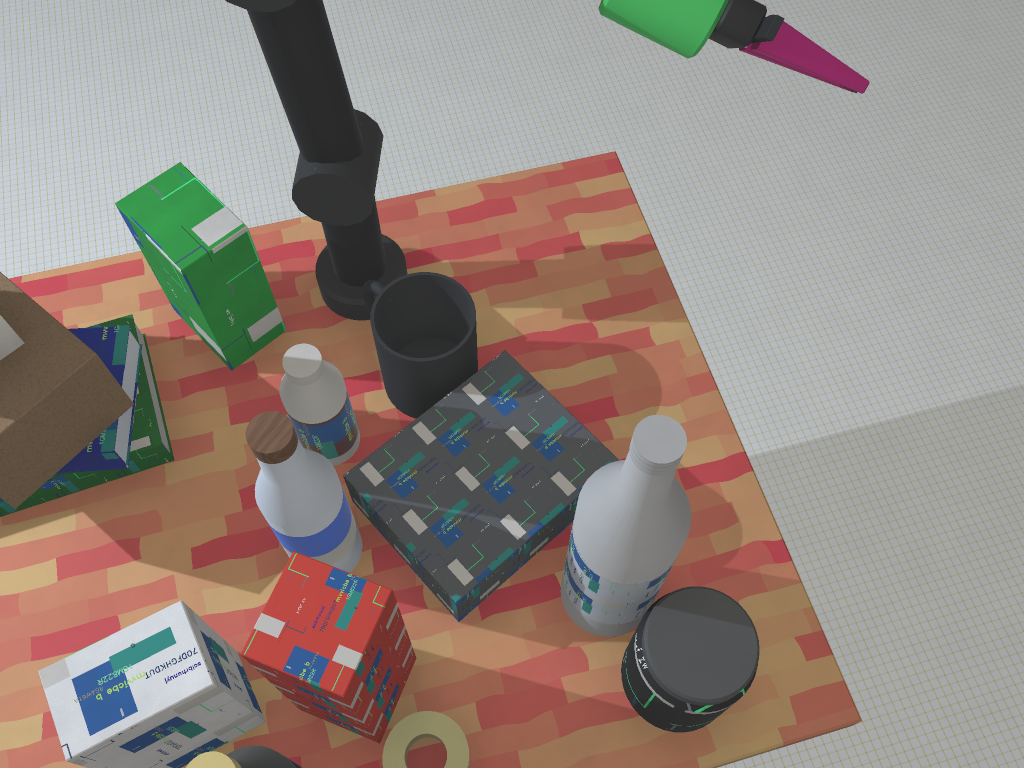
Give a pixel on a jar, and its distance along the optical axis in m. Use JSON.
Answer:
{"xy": [690, 659], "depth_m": 0.652}

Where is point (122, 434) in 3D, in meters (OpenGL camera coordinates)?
(-0.328, -0.043, -0.800)

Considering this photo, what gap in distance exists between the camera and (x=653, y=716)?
0.714m

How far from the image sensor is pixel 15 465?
71.8 centimetres

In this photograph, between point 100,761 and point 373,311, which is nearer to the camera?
point 100,761

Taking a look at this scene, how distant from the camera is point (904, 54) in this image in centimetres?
206.1

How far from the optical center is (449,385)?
81.7 cm

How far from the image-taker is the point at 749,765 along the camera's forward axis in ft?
4.509

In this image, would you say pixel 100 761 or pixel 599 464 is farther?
pixel 599 464

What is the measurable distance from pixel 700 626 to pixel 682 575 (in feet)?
0.455

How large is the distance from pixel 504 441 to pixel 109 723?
35.5 centimetres

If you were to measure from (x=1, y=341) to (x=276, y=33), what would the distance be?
30.7 cm

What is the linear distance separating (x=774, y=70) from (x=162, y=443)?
1658 mm

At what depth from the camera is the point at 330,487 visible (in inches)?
26.62

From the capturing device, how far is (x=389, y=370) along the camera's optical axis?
80.7 centimetres

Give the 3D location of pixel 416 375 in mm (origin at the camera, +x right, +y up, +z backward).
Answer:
(-80, 7, -792)

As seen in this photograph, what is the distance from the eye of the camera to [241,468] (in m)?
0.841

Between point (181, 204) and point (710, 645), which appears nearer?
point (710, 645)

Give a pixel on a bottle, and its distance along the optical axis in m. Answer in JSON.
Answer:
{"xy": [318, 404], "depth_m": 0.751}
